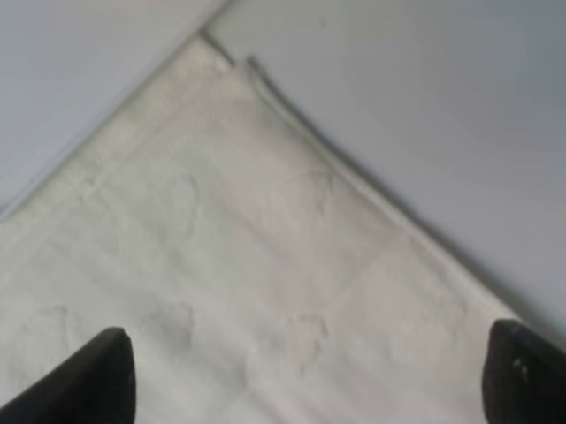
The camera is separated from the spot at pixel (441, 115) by 24.3 cm.
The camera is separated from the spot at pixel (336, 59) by 24.5 cm.
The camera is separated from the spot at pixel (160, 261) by 25.8 cm.
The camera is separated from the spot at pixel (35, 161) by 25.8 cm.
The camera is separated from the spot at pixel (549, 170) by 24.1 cm.
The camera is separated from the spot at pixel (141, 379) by 26.3 cm.
